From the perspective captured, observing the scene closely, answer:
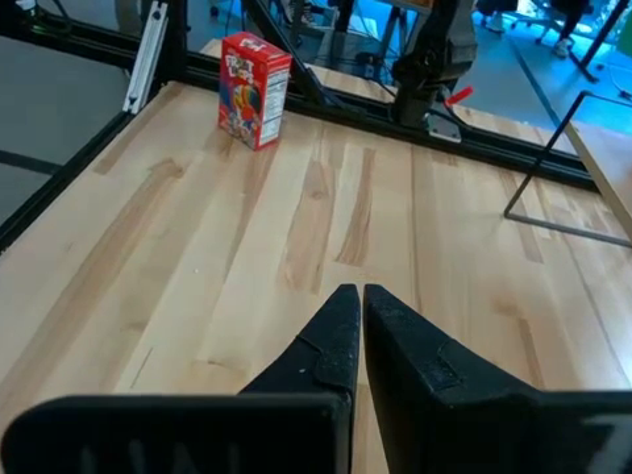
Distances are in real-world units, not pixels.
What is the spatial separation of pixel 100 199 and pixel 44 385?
0.202 m

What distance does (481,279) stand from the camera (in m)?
0.469

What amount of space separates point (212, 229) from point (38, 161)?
5.513 ft

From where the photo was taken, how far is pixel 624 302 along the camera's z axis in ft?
1.608

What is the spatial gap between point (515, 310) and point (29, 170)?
1.866m

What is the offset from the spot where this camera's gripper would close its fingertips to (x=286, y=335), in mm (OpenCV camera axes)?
(-39, 67, 261)

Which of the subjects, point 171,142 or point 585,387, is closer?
point 585,387

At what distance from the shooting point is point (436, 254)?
48.3 cm

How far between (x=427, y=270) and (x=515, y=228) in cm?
17.2

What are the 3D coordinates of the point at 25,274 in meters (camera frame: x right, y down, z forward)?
(-0.243, 0.032, 0.363)

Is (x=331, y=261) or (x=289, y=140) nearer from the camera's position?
(x=331, y=261)

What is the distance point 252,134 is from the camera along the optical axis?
54.6 centimetres

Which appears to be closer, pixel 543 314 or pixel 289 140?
pixel 543 314

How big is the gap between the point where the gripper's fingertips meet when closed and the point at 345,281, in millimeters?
321

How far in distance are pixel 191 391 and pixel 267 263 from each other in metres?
0.144

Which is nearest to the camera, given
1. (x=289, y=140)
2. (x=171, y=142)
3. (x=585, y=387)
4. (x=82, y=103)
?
(x=585, y=387)

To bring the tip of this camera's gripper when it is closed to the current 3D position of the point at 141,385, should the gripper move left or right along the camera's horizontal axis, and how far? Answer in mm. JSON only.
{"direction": "left", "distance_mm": 142}

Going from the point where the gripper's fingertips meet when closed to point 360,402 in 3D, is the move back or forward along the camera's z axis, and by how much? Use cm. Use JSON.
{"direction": "forward", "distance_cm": 23.1}

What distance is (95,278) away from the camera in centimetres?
37.3

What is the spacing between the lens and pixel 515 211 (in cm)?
58.0

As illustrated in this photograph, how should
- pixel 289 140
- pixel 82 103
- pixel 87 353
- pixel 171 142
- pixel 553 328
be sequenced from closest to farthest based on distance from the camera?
pixel 87 353
pixel 553 328
pixel 171 142
pixel 289 140
pixel 82 103

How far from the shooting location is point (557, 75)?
3777mm

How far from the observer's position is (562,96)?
340.2cm

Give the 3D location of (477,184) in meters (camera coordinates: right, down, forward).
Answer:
(0.233, -0.075, 0.609)

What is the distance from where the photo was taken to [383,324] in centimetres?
8.1

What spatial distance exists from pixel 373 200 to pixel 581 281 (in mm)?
269

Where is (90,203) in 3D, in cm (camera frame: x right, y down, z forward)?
(-22.7, -3.4, 43.5)
